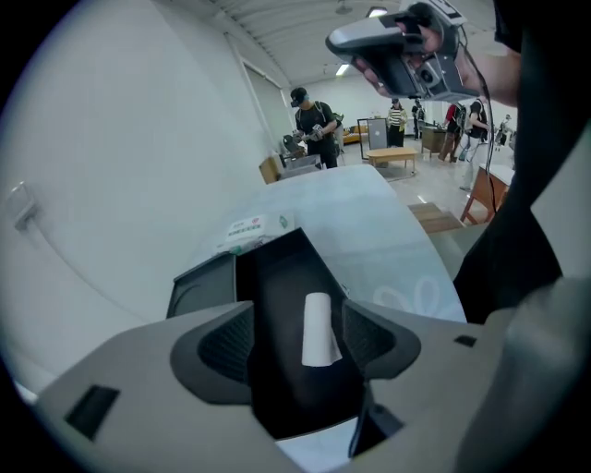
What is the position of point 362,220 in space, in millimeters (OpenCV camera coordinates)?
(139, -30, 284)

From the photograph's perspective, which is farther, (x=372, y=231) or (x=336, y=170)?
(x=336, y=170)

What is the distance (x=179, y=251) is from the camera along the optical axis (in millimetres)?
469

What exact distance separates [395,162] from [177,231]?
147.23 inches

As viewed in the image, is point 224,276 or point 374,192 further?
point 374,192

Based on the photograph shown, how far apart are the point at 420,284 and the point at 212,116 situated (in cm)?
123.9

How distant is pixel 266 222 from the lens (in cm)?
28.9

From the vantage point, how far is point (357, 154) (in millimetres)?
3291

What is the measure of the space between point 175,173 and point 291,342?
2.432ft

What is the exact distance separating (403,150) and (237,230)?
3107 millimetres

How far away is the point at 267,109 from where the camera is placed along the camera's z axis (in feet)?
6.479

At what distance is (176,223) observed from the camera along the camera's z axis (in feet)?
1.547

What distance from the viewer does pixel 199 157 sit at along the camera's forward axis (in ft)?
1.952

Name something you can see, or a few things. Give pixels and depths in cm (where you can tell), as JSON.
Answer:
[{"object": "black box", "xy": [278, 278], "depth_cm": 23.5}, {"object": "packet", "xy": [250, 230], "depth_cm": 27.9}, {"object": "lid", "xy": [199, 287], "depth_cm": 19.0}, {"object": "white cylinder", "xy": [316, 330]}]

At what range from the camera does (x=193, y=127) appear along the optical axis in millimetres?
539

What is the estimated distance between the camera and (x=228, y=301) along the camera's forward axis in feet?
0.525

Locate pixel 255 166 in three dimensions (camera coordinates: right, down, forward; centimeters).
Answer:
(-39.2, -62.5, 118.2)

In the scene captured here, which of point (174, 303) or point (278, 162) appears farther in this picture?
point (278, 162)
